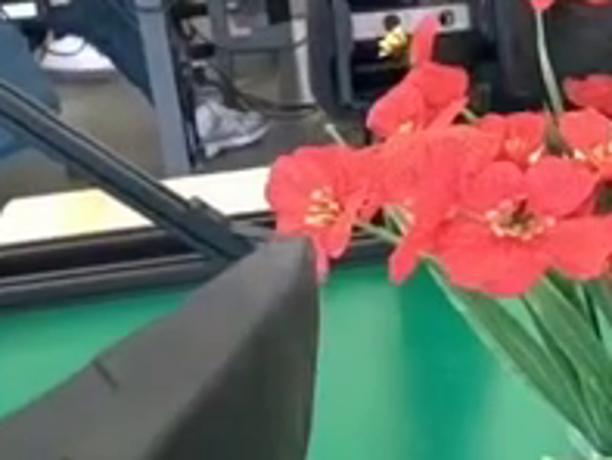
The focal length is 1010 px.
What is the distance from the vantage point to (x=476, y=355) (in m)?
0.63

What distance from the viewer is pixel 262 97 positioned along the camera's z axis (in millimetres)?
2811

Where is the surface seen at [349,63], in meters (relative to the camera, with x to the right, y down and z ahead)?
(0.015, -0.057, 0.337)

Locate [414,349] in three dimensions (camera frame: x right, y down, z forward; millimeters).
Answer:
(71, 75, 645)

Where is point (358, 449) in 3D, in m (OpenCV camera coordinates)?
(0.031, 0.120, 0.571)

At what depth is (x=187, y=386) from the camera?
73 mm

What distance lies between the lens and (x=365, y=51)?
13.23 inches

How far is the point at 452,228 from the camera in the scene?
238mm

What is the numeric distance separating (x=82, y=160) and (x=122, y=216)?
5.87 inches

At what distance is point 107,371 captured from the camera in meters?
0.08

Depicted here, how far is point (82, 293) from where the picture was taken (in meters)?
0.75

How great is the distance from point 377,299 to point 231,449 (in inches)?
24.77

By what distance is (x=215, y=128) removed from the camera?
2.60m

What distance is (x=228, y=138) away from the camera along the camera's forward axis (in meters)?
2.60
